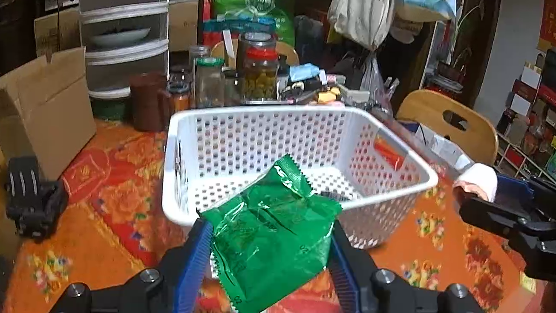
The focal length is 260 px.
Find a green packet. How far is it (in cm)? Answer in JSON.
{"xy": [270, 232], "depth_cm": 10.8}
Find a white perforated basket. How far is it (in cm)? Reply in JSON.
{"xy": [218, 149], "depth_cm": 39.3}
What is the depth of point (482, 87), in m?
2.380
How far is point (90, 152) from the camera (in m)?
0.452
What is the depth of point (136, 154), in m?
0.466
